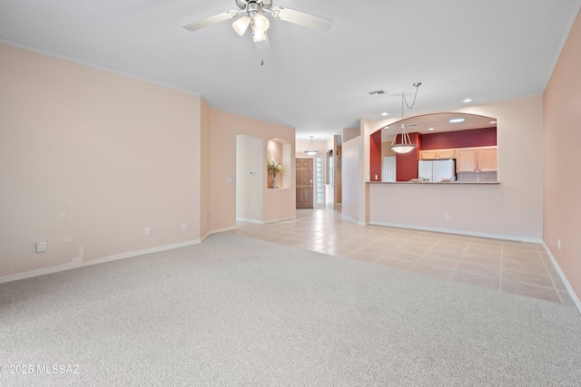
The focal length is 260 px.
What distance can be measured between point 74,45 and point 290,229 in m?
4.74

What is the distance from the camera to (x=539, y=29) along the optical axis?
2684mm

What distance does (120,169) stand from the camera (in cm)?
380

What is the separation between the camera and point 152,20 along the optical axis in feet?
8.44

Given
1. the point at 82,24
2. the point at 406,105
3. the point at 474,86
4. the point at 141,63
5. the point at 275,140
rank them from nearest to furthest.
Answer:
1. the point at 82,24
2. the point at 141,63
3. the point at 474,86
4. the point at 406,105
5. the point at 275,140

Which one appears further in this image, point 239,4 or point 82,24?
point 82,24

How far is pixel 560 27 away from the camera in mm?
2650

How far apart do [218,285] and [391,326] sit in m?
1.74

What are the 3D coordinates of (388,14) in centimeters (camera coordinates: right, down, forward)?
(92, -168, 247)

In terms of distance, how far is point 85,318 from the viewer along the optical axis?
2135 mm

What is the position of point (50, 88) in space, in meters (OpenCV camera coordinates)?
(-2.93, -1.29, 3.22)

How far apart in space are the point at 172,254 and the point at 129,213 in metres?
0.87

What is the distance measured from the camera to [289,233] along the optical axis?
5.73 metres

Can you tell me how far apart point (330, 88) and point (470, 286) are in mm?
3466

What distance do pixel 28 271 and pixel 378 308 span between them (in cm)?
392

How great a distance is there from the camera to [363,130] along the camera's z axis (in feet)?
21.4

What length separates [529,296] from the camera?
254 centimetres

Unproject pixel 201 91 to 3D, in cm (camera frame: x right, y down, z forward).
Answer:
(-156, -178, 458)

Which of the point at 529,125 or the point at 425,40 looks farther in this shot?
the point at 529,125

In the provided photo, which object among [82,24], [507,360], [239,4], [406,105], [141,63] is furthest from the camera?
[406,105]

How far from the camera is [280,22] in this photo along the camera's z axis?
8.51 feet

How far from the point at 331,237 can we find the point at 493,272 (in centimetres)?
266
